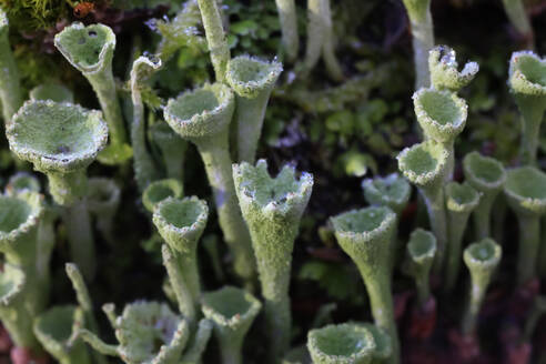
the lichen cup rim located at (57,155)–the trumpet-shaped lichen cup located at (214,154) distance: 1 cm
